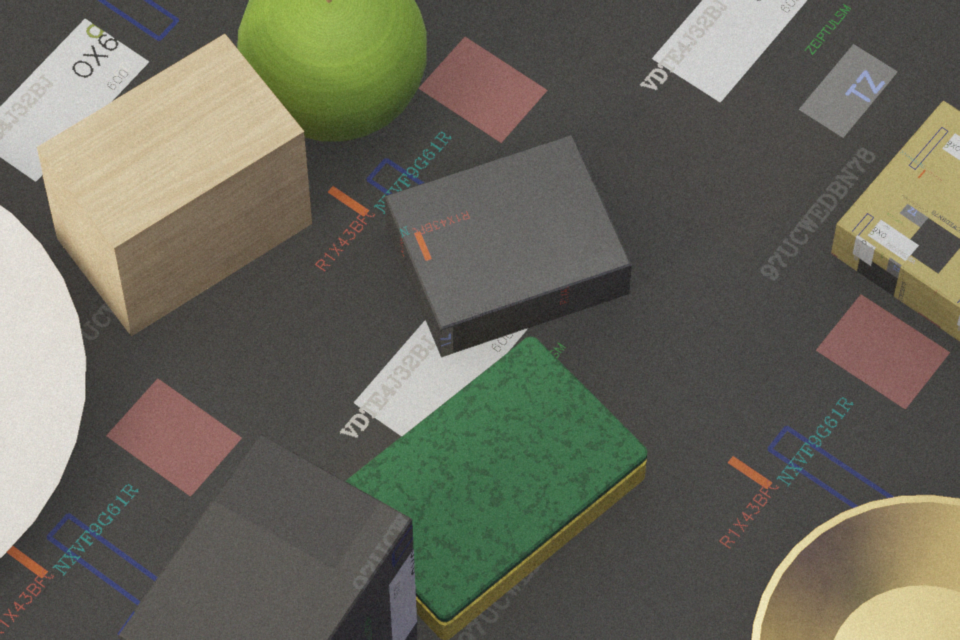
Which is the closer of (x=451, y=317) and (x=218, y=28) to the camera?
(x=451, y=317)

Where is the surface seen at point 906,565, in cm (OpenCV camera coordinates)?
(17.5, 10.1, 142.0)

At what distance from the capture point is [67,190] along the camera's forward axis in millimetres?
1423

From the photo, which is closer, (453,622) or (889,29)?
(453,622)

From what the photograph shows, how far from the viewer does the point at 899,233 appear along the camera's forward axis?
1.469 m

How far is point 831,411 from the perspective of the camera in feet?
4.794

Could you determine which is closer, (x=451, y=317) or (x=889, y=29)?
(x=451, y=317)

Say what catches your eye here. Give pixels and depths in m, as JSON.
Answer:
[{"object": "sponge", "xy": [501, 480], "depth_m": 1.418}, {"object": "block", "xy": [177, 183], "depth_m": 1.421}]

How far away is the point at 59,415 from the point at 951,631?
14.95 inches

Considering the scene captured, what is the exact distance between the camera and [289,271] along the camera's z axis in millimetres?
1492

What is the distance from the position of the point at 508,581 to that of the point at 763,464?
12.3 centimetres

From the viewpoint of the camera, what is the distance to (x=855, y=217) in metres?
1.472

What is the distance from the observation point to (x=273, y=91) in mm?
1473

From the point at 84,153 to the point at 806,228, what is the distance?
0.316 metres

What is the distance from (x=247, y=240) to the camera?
1477 millimetres

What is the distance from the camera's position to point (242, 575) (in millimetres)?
1246

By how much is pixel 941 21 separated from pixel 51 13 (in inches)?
15.74

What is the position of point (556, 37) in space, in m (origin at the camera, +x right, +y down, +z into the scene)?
(0.034, -0.127, 1.546)
